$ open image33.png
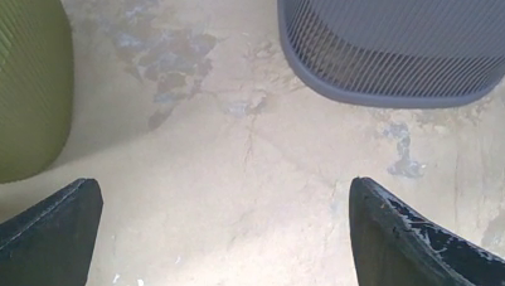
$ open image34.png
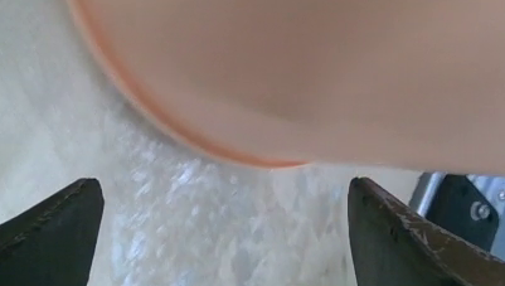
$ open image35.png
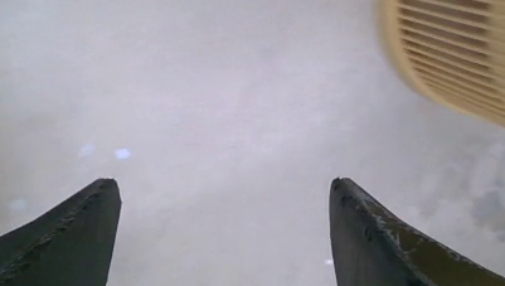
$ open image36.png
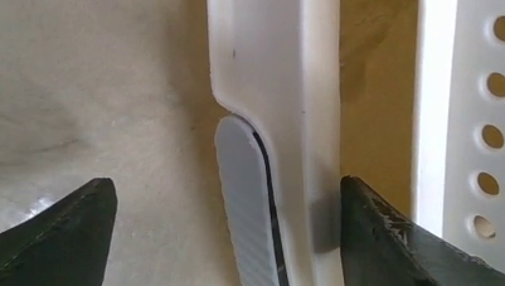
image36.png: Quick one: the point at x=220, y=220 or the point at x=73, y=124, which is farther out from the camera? point at x=220, y=220
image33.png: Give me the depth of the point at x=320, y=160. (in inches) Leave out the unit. 20.9
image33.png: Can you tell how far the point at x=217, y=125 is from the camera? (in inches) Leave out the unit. 21.0
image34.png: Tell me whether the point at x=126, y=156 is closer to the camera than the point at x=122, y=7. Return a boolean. False
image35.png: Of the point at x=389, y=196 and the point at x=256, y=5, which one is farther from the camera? point at x=389, y=196
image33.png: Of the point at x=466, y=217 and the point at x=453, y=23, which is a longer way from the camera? point at x=466, y=217
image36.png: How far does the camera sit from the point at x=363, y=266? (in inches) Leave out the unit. 4.5
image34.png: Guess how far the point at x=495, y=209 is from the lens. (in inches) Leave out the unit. 16.3
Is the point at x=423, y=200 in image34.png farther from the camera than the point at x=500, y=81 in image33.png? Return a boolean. False
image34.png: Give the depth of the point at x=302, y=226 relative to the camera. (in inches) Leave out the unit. 12.3
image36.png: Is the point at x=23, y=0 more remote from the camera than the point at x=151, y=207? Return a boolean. False
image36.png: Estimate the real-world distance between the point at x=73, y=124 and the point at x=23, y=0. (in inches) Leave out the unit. 1.5
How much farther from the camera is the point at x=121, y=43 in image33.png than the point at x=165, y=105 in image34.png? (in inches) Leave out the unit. 12.5
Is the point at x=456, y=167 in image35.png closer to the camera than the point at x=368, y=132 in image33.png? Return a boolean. True
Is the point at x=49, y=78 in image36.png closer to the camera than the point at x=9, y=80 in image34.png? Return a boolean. True
